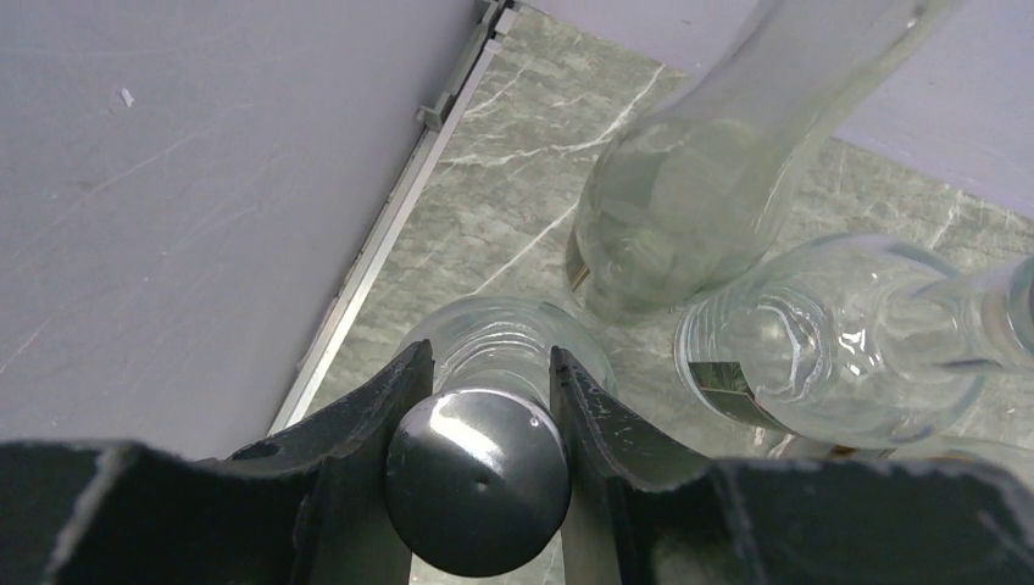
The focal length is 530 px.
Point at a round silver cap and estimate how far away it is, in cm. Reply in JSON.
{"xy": [476, 475], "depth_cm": 9.1}
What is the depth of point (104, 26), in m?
0.155
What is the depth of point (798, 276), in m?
0.216
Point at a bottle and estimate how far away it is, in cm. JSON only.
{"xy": [841, 350], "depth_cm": 20.2}
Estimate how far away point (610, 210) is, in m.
0.214
